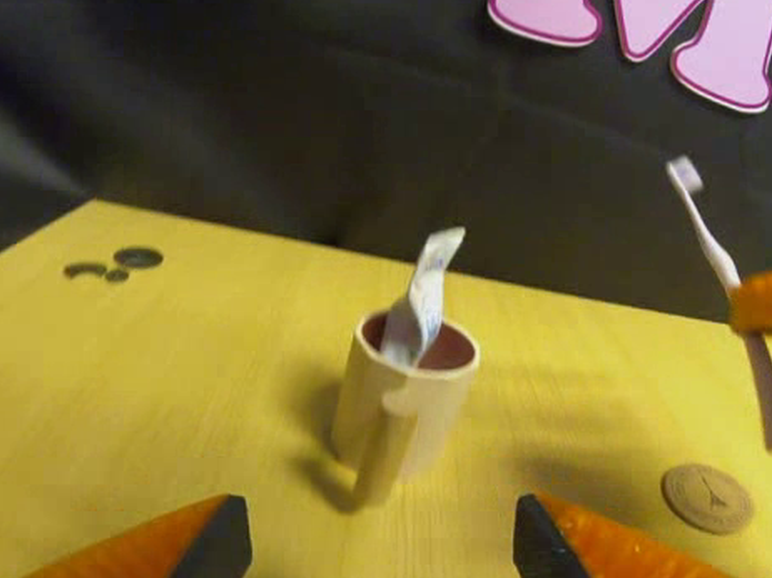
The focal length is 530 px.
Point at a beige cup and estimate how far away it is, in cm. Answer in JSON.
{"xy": [395, 413], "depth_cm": 23.0}
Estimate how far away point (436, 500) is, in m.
0.300
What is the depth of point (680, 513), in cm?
30.9
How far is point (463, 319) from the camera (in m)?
0.530
